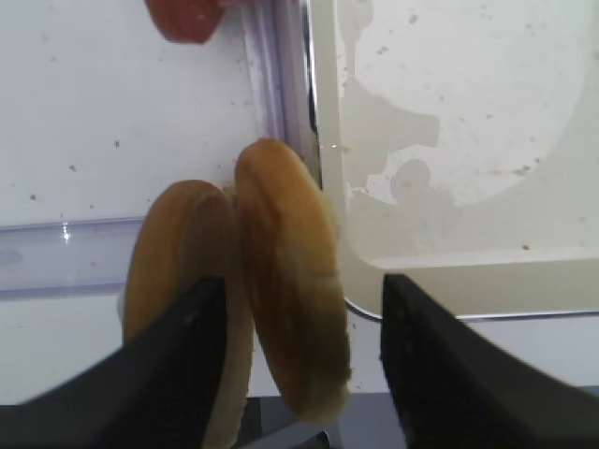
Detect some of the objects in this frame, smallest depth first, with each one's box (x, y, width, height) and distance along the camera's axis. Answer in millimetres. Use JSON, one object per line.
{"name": "brown bread roll", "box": [235, 139, 115, 283], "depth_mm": 119}
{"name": "brown bread roll", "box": [124, 181, 129, 268], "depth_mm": 123}
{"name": "white tray", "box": [311, 0, 288, 315], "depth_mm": 176}
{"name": "white tray", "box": [0, 0, 314, 298], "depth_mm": 180}

